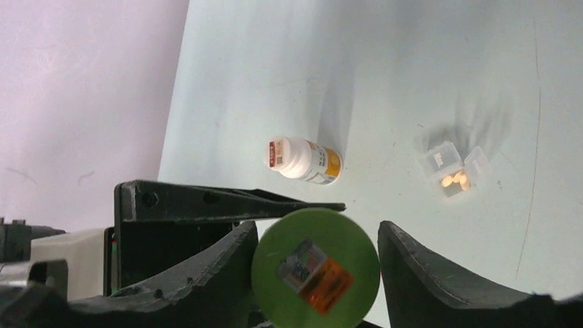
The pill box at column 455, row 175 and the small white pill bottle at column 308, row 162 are 16 centimeters apart.
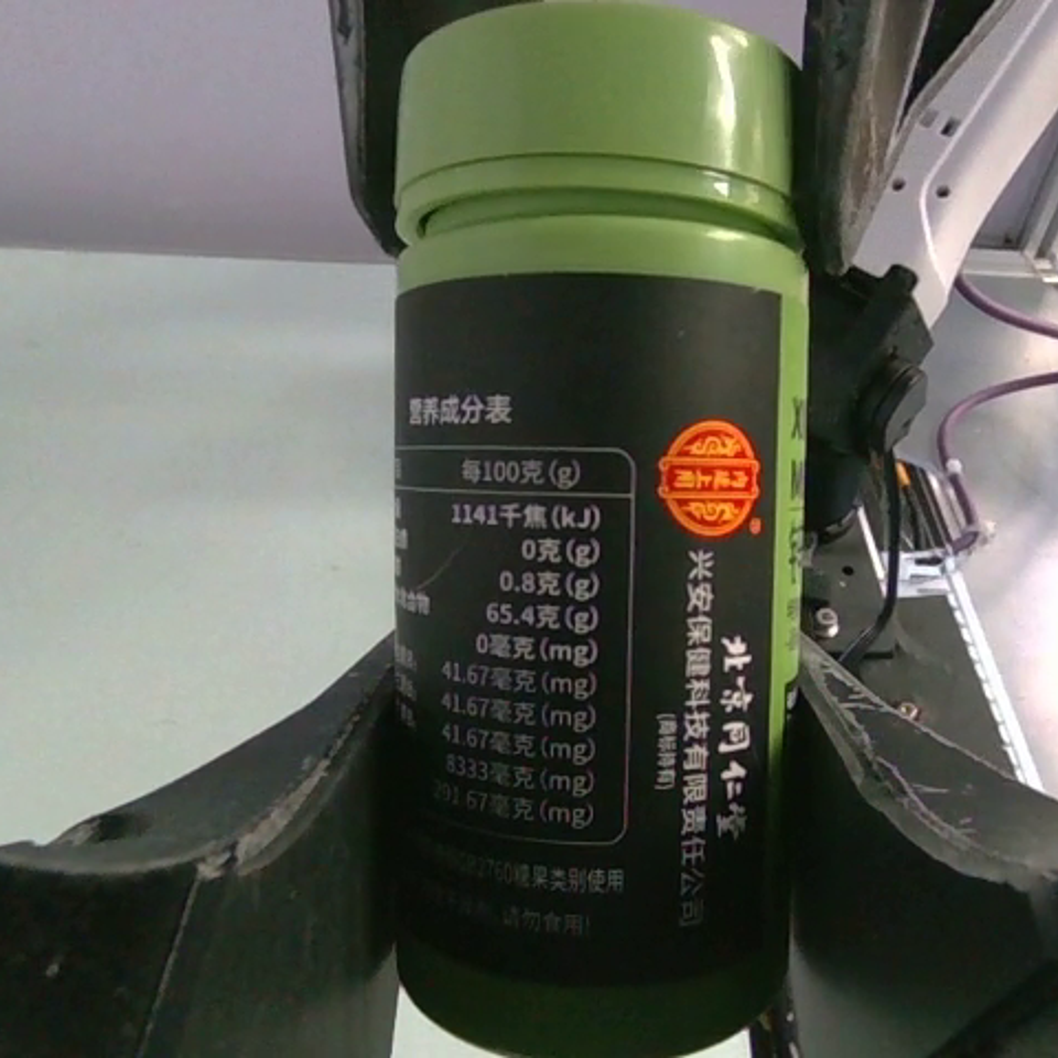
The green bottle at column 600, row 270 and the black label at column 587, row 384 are 1 centimeter apart.
